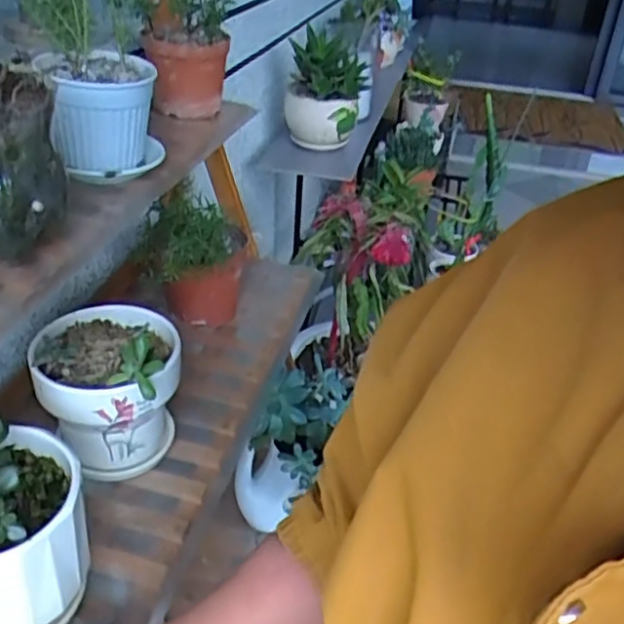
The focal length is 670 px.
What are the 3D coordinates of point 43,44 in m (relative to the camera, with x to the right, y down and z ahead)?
(-0.240, -0.239, 0.597)

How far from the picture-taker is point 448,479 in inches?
9.62

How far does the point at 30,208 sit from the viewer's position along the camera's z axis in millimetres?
454

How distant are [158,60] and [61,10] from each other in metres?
0.166

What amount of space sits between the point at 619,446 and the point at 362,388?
129 millimetres

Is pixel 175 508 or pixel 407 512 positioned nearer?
pixel 407 512

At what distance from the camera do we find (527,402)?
0.760 feet

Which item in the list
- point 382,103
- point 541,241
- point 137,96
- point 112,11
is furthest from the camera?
point 382,103

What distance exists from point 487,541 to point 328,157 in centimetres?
113.1

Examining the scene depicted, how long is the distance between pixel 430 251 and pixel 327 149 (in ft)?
1.891

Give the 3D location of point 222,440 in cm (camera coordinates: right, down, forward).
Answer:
(-9.0, 13.0, 67.8)

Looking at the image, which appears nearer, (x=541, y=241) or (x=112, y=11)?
(x=541, y=241)

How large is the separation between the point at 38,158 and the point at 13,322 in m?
0.110

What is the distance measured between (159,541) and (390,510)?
1.231 ft

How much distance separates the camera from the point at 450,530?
0.244 metres

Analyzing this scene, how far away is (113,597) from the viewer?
0.526 m

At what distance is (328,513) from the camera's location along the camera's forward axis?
39.6cm

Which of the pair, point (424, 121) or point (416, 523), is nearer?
point (416, 523)

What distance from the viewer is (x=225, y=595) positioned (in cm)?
40.8

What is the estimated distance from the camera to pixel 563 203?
26.4cm

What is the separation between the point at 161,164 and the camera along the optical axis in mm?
637

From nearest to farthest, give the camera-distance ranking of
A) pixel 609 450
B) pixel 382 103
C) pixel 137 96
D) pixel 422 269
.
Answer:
pixel 609 450 < pixel 137 96 < pixel 382 103 < pixel 422 269

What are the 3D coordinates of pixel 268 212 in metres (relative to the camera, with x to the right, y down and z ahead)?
(-0.104, -0.239, 1.598)
